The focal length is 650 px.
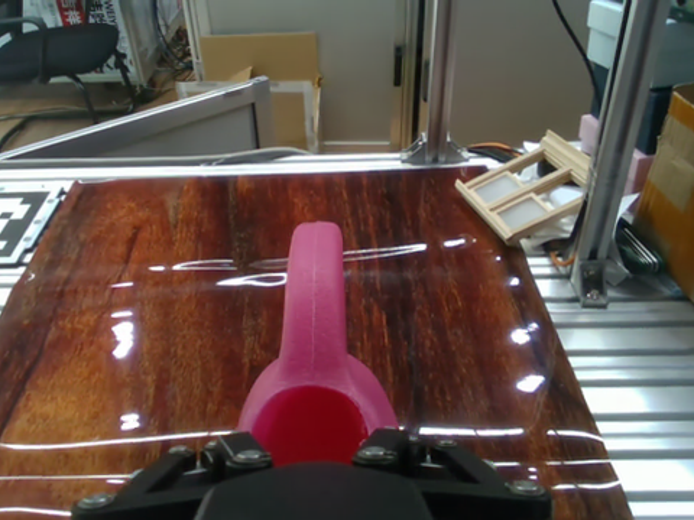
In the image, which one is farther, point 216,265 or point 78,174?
point 78,174

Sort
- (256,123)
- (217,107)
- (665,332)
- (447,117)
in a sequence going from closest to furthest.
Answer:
(665,332)
(447,117)
(217,107)
(256,123)

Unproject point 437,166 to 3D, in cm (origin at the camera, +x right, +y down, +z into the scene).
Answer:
(13.2, -13.6, 95.7)

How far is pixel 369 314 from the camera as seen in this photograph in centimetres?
71.1

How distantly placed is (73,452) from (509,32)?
1896 millimetres

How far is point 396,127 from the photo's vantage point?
96.44 inches

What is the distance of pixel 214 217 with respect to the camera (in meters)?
0.866

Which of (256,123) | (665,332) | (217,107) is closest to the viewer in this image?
(665,332)

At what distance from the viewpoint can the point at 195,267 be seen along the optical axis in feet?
2.558

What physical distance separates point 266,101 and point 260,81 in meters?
0.049

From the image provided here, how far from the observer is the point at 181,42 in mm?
3876

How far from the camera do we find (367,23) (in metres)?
2.207

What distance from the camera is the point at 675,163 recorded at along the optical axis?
692 mm

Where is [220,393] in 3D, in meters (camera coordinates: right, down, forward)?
(-0.122, 0.129, 0.627)

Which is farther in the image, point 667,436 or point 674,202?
point 674,202

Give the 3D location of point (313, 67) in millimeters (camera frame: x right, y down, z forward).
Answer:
(-119, -672, 2269)

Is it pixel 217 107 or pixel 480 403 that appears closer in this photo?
pixel 480 403

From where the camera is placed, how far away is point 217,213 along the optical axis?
0.873 metres

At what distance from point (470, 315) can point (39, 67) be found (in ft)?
8.057

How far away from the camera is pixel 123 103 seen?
10.693 ft

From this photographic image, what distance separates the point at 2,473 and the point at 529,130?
6.803ft

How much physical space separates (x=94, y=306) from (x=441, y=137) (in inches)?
20.85

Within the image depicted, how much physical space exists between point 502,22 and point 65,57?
171.7cm
